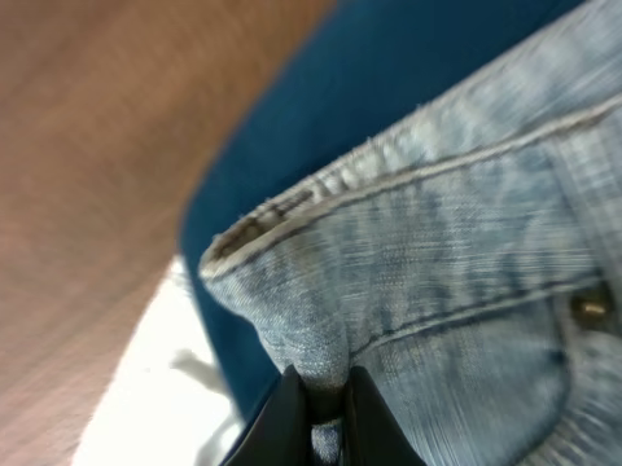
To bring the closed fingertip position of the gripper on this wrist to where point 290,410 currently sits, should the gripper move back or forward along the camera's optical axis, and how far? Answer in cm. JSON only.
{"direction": "back", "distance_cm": 2.4}

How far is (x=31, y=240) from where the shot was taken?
0.20 m

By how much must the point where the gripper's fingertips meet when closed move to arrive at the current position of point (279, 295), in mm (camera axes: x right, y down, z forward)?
(-14, -15, 34)

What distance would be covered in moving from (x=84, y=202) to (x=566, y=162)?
187 mm

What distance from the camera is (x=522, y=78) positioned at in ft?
0.38

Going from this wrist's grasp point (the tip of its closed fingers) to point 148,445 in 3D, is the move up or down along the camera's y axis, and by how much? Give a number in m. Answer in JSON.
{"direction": "down", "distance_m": 0.043}

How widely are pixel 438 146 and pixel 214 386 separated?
0.11m

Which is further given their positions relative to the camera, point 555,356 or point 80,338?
point 80,338

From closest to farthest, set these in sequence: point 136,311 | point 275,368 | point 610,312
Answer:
point 610,312, point 275,368, point 136,311

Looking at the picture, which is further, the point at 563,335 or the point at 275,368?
the point at 275,368

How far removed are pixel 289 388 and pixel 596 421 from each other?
89mm

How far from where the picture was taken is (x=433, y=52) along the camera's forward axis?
4.94 inches

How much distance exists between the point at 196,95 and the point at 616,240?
159 millimetres

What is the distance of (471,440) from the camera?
11.8 centimetres

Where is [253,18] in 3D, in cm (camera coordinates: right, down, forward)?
(-2.3, -8.8, 17.3)

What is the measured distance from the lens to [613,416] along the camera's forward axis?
0.350ft

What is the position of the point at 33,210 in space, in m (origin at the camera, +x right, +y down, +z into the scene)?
(-0.128, -0.011, 0.200)

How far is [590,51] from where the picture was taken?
113 mm

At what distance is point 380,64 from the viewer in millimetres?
130

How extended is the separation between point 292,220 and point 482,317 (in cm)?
6.3

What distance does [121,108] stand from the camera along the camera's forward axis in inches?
7.47

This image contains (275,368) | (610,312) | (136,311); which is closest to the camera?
(610,312)

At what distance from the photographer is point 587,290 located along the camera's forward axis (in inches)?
4.33

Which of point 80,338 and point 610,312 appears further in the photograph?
point 80,338

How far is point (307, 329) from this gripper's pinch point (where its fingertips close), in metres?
0.03

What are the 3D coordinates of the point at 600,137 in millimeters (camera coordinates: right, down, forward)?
(79, -26, 110)

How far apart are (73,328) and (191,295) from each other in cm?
6.3
